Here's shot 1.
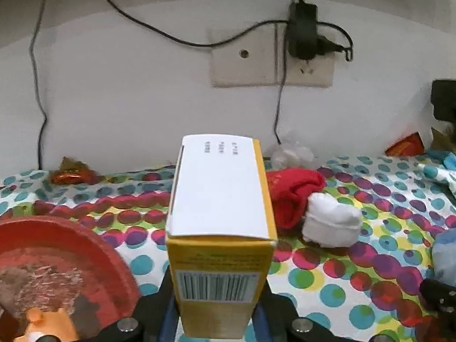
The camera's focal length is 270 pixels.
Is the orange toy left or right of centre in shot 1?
Left.
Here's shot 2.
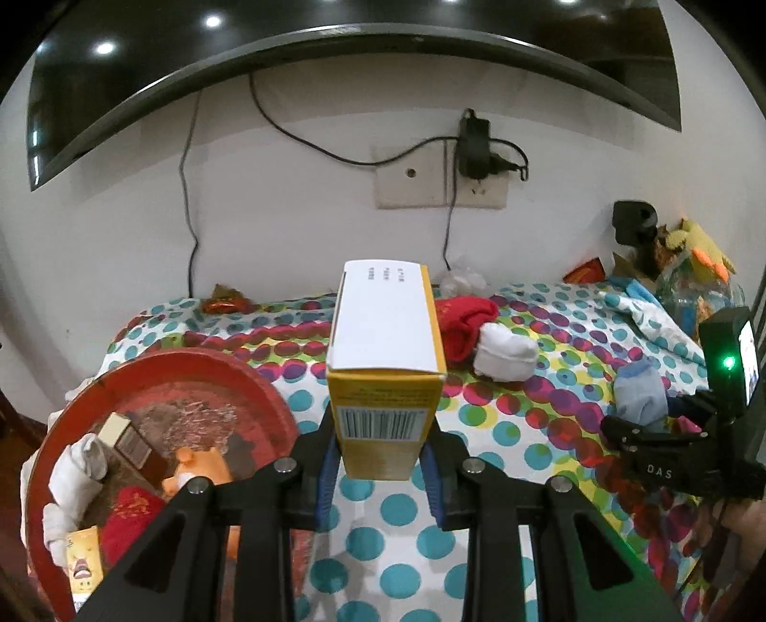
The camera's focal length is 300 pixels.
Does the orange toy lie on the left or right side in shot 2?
Left.
